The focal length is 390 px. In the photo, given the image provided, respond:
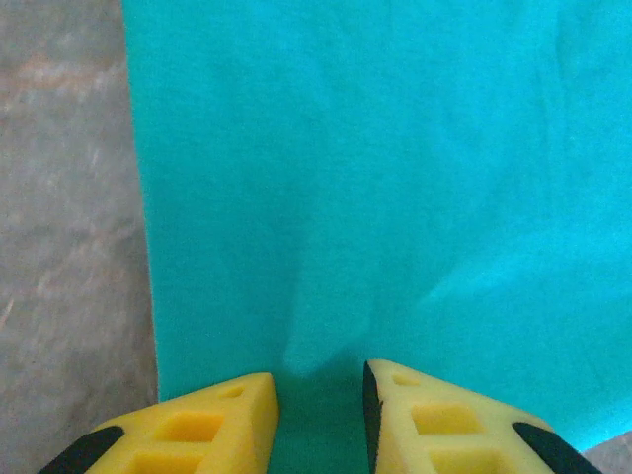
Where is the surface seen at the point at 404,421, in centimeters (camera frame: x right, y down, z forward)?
(1.6, 3.1, 6.5)

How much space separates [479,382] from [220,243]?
0.09 meters

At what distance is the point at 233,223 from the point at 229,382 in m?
0.04

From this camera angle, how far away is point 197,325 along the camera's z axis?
0.09 meters

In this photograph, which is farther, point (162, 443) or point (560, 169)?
point (560, 169)

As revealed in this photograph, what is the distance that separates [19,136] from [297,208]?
6.3cm

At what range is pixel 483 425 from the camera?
0.06m

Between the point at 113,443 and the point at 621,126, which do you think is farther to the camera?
the point at 621,126

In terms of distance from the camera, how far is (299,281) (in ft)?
0.32

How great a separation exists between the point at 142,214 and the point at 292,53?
5.3cm

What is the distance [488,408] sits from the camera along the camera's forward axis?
6.8cm

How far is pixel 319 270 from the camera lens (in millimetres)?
100

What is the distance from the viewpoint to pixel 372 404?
0.254 ft

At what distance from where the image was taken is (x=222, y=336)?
0.09m

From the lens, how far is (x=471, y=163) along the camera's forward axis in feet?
0.37

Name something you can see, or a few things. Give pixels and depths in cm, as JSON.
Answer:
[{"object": "teal cloth", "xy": [395, 178], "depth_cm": 10.6}]

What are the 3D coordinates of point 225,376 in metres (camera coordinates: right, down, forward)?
(-0.020, 0.032, 0.090)
